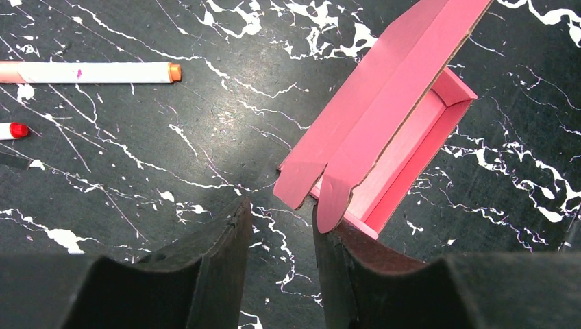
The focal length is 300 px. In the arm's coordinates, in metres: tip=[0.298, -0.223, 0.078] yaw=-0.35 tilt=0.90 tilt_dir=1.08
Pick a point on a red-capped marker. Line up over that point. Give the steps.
Red-capped marker: pixel (17, 131)
Where the gripper would land: (266, 193)
Gap right in the image ≈ -0.154 m
Gap up in the image ≈ 0.040 m
Image right, in the arm's axes = (cos(yaw), sin(yaw)) = (cos(-0.35), sin(-0.35)) = (0.939, -0.343)
Image up, in the arm's axes = (-sin(yaw), cos(yaw)) = (0.343, 0.939)
Move = gap right · image right + gap up · image up = -0.154 · (0.939, -0.343) + 0.040 · (0.343, 0.939) = (-0.131, 0.090) m
Target = tip + move = (0.298, -0.223) + (-0.131, 0.090) = (0.167, -0.133) m
Length of the move = √((-0.131)² + 0.090²) = 0.159 m
Lined up before moving (within 0.02 m)? 0.159 ≥ 0.02, so no
